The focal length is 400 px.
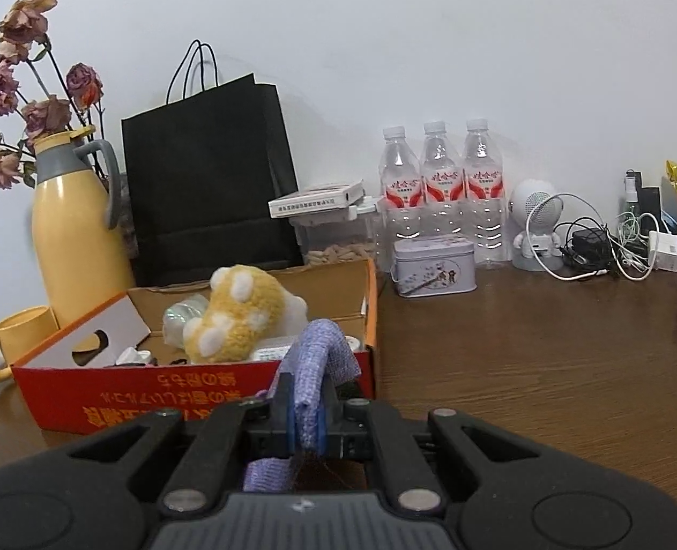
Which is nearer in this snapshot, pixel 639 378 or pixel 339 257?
pixel 639 378

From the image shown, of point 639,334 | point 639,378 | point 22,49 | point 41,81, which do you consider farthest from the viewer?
point 41,81

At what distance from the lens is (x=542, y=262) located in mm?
535

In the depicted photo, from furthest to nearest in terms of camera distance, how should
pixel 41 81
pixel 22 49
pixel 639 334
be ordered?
pixel 41 81 > pixel 22 49 > pixel 639 334

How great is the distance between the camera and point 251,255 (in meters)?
0.550

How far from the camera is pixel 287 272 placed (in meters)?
0.452

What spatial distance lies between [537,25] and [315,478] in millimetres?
683

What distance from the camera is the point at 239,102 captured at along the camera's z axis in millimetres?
489

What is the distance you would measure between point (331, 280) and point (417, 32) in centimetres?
41.3

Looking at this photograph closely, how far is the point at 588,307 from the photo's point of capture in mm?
388

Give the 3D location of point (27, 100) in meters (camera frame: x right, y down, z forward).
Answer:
(-0.686, -0.407, 0.629)

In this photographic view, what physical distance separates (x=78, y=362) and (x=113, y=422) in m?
0.136

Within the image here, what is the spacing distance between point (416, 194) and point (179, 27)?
507mm

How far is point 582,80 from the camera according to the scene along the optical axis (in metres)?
0.506

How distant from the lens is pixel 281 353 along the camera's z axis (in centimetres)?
29.7

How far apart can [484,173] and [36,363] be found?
596 millimetres

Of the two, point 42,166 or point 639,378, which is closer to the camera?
point 639,378

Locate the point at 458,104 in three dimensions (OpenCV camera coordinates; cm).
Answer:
(18.7, -26.2, 55.5)

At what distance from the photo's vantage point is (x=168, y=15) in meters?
0.563

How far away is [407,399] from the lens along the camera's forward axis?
0.294 meters

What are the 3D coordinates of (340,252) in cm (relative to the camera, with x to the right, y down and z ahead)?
(0.3, -2.9, 51.6)

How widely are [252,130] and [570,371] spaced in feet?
1.509
